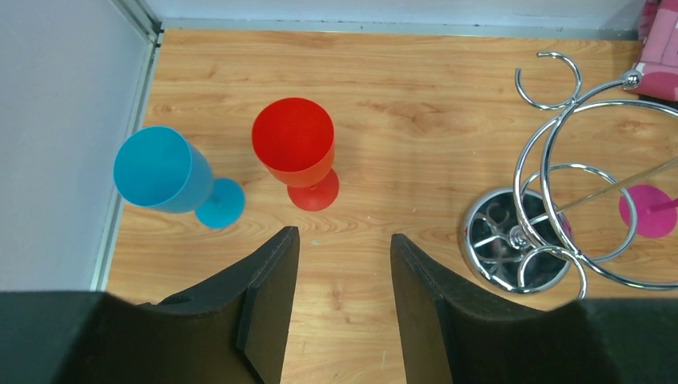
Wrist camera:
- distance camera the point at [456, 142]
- 50.7 cm
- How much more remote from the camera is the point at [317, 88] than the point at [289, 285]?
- 41.1 cm
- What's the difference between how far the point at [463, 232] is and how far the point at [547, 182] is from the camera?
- 22.4 cm
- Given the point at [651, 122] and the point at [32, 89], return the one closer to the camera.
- The point at [32, 89]
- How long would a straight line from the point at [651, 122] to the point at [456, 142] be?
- 29.0 cm
